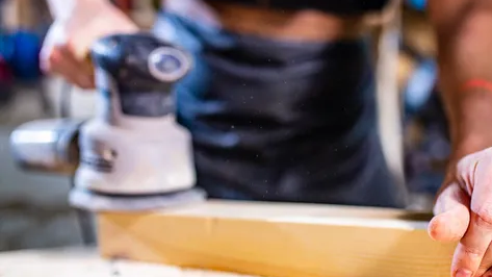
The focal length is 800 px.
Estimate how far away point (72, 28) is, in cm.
94.0
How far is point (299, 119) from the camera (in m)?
1.091
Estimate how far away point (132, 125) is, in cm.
86.9
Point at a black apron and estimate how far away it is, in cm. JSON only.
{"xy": [280, 117], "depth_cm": 107.9}
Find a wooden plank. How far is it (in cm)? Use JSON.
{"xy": [298, 245], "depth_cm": 80.1}
